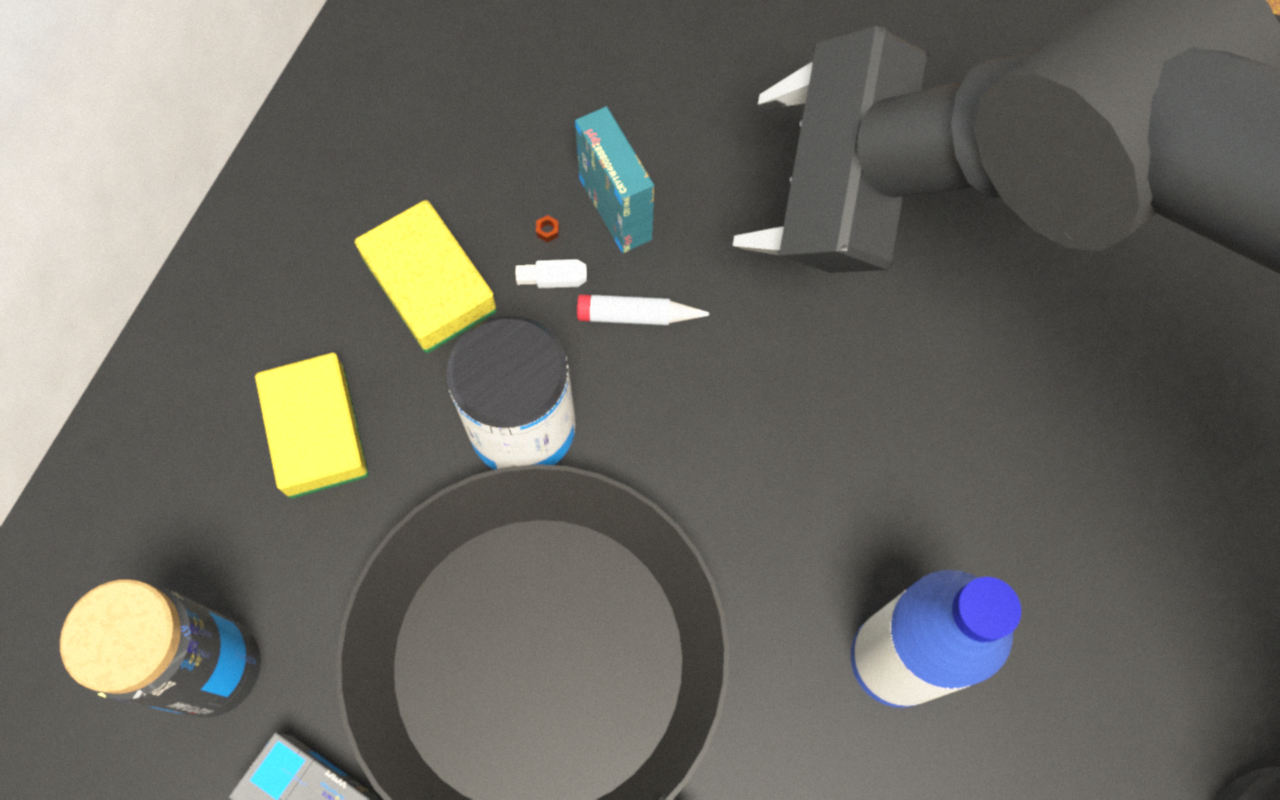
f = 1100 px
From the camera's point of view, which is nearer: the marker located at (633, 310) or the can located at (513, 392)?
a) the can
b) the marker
a
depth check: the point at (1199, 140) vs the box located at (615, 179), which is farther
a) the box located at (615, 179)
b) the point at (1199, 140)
a
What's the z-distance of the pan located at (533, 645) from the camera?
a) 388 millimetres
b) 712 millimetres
b
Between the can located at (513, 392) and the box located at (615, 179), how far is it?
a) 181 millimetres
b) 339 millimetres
a
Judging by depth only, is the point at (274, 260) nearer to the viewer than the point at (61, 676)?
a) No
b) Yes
a
